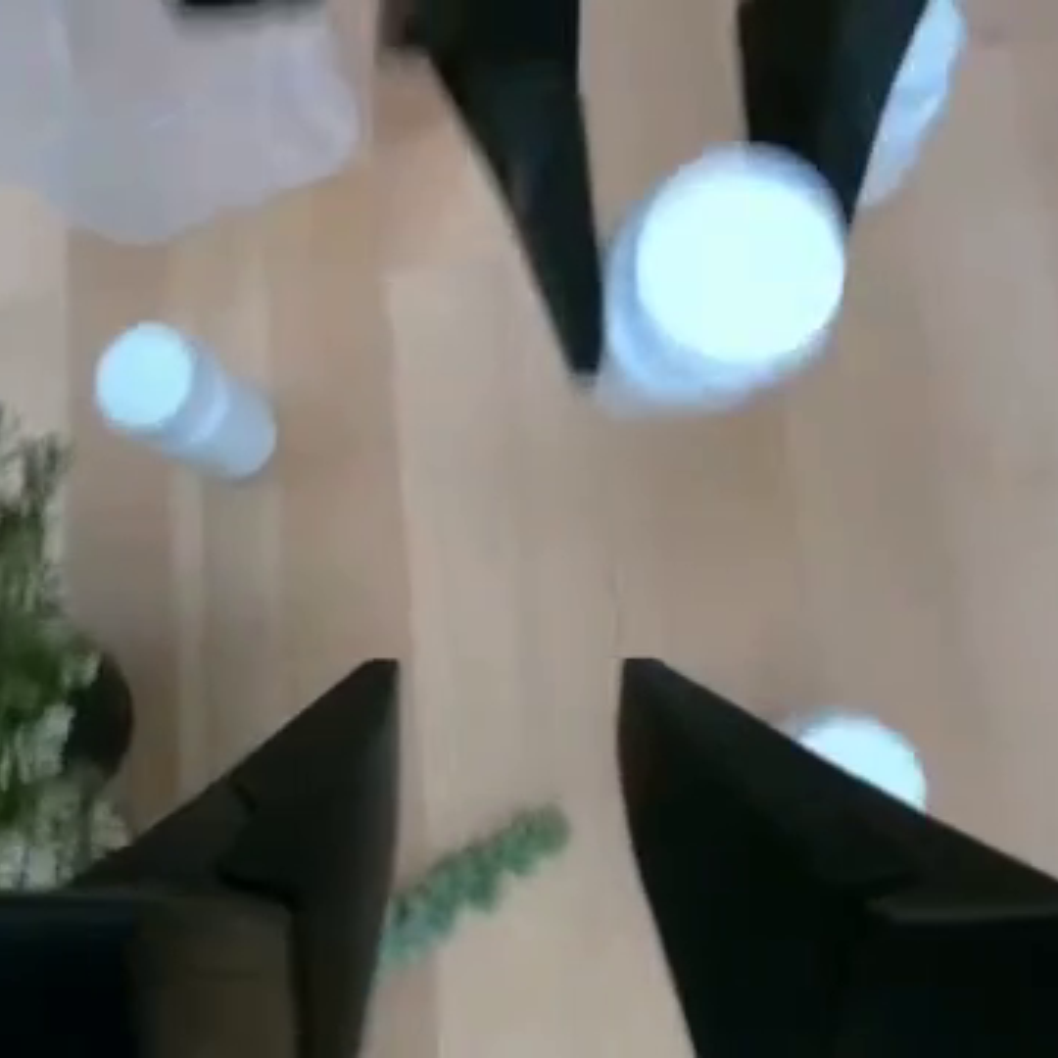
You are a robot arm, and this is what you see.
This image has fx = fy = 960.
Measure the width of the bottle near <174, 401> from the image.
[a] 26 mm [b] 38 mm
=> b
Please tell me the depth of the bottle near <174, 401> as seen from the camera.
[a] 1274 mm [b] 150 mm [c] 306 mm [d] 624 mm
=> c
What is the longest dimension of the bottle near <174, 401>?
[a] 71 mm [b] 136 mm
=> a
